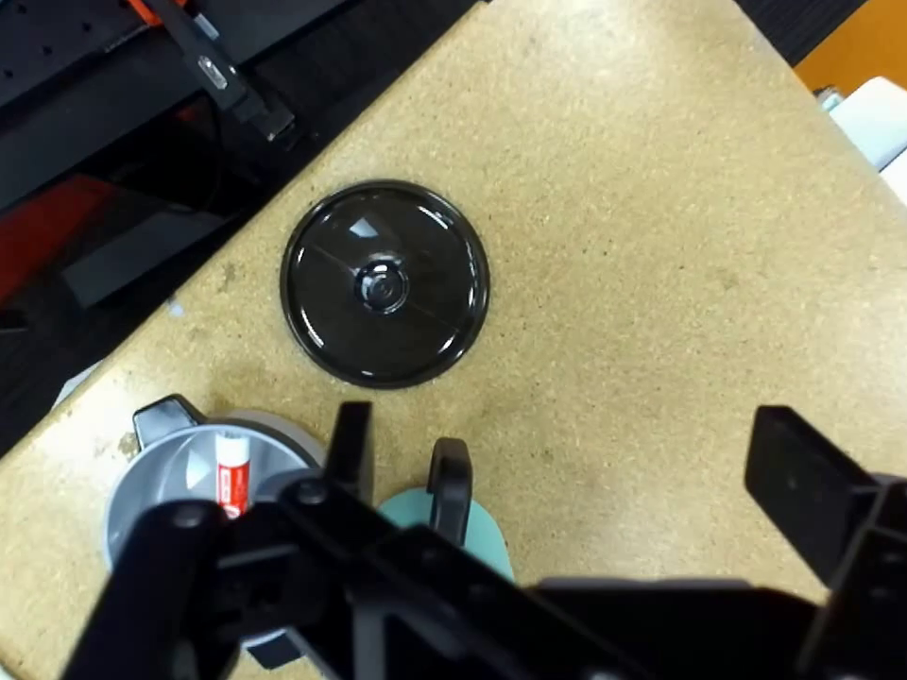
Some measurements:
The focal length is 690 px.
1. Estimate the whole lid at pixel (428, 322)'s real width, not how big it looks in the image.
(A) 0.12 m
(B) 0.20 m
A
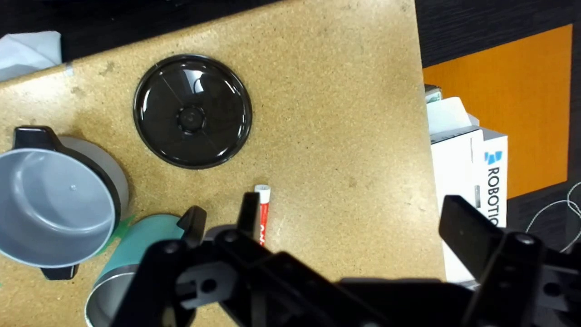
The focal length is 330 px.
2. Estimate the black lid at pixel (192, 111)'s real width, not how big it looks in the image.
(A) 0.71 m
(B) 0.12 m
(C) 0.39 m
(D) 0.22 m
B
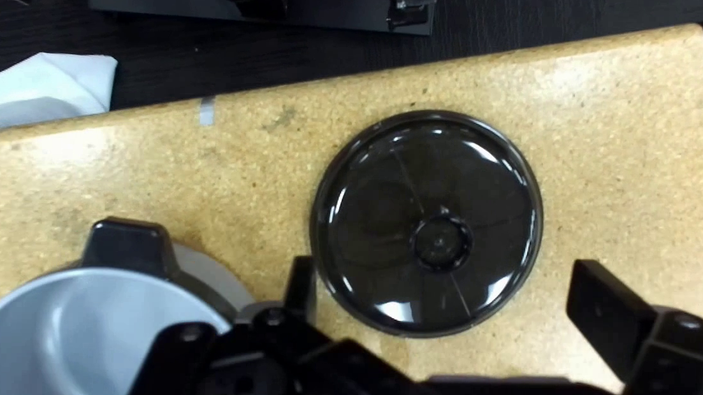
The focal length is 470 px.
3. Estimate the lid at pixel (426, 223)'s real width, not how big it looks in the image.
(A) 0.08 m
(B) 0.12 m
B
